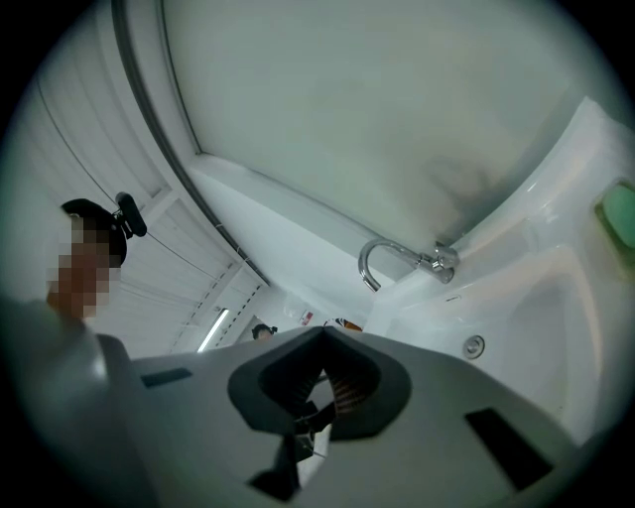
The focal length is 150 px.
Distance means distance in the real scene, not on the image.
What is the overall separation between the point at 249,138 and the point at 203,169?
0.57 m

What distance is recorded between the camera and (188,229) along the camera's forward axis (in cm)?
154.5

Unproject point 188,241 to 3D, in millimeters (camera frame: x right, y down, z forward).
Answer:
(-1778, -139, 1626)

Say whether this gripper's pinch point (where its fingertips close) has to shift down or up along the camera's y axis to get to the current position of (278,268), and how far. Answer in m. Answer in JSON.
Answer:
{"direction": "down", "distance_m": 0.166}

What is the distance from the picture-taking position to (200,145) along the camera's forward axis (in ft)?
2.97

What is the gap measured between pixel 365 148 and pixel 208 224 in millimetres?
1989

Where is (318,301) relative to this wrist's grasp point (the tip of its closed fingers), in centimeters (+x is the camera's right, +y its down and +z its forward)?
(-2.1, 70.1, 212.7)

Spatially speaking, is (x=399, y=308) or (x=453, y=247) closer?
(x=453, y=247)

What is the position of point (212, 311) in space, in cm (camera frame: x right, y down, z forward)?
(-238.3, 130.6, 277.5)

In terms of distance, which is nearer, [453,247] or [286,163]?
[453,247]

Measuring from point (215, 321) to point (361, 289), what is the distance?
337.4cm

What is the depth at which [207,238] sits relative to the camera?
193.0 cm

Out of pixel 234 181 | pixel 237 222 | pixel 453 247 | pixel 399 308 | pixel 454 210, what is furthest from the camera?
pixel 237 222

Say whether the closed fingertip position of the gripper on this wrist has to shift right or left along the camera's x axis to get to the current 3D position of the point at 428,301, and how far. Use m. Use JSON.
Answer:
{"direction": "right", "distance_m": 0.334}

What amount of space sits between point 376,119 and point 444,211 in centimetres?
34.9

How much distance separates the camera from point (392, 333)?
20.81 inches

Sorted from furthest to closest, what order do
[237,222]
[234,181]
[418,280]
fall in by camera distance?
1. [237,222]
2. [234,181]
3. [418,280]

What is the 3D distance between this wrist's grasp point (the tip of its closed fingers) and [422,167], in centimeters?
48.1

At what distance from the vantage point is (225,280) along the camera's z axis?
8.687ft

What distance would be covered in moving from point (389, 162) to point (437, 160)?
0.14 metres

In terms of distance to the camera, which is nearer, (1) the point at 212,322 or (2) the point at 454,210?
(2) the point at 454,210

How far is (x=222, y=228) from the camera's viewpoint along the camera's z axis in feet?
6.45

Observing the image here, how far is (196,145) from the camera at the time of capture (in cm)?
89.6

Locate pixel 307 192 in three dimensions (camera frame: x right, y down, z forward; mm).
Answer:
(-69, -298, 726)

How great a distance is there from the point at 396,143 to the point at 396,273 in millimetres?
500

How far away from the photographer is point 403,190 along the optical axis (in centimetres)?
44.0

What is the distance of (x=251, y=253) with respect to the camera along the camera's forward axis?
2315mm
